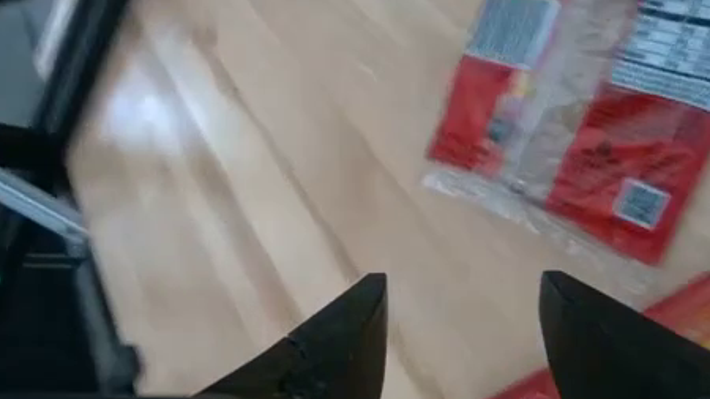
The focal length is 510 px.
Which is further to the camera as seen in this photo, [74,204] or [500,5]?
[74,204]

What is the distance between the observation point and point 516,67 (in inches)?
7.94

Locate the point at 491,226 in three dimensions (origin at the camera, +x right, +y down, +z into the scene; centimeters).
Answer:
(5.6, 1.1, 20.3)

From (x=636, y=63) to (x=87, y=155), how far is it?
50.7 centimetres

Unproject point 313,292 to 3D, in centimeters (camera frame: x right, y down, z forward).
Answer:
(-2.1, 5.0, 27.6)

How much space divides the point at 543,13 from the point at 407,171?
89 mm

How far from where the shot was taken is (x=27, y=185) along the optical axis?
1.686 ft

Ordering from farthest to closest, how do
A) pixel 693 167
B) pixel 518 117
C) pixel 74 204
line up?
1. pixel 74 204
2. pixel 518 117
3. pixel 693 167

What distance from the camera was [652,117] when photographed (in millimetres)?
163

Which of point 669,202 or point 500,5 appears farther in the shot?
point 500,5

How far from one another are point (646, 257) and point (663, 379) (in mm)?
119

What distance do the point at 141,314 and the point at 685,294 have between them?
38.1 cm

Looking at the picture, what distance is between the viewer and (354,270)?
25.6 cm

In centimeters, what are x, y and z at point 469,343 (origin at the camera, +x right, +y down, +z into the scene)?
(4.7, 5.9, 20.5)

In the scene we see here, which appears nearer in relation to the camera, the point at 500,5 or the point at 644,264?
the point at 644,264

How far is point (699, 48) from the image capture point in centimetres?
15.4

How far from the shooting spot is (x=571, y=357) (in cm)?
8.4

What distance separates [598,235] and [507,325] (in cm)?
5.0

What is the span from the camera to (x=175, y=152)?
399 mm

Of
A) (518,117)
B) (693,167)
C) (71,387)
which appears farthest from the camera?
(71,387)

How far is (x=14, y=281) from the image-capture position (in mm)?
654

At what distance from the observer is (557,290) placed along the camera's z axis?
3.55 inches

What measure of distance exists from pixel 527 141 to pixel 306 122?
0.138m
